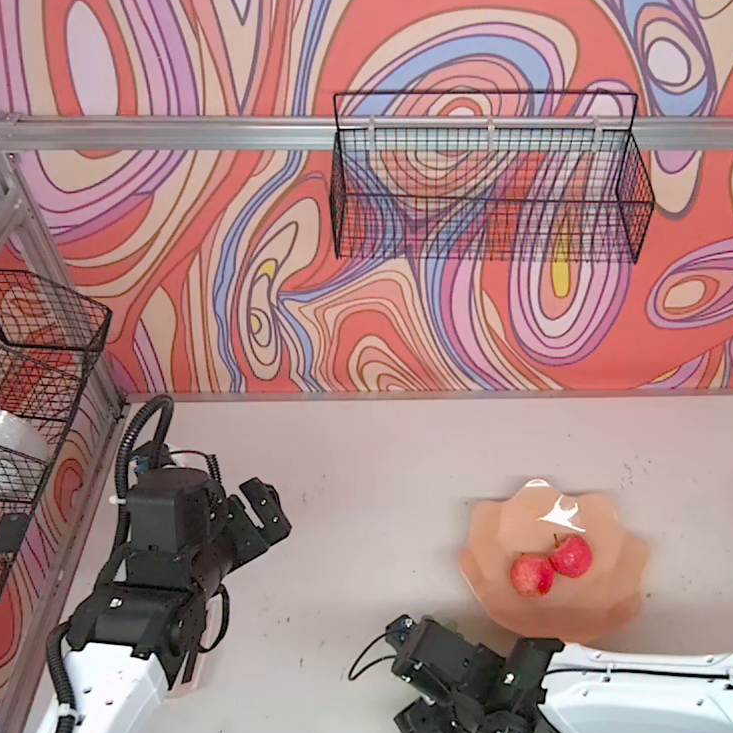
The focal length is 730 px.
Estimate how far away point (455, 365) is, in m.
1.25
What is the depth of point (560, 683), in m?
0.59
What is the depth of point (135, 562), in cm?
58.4
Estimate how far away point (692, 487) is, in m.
1.13
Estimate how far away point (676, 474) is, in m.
1.14
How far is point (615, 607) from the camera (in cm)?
95.6
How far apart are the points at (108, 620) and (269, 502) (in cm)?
21.4
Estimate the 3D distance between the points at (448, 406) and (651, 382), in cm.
35.7
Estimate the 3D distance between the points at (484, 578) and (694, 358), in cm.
55.7
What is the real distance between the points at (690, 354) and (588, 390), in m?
0.18
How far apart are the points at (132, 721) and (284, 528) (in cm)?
25.9
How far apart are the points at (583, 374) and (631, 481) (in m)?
0.22
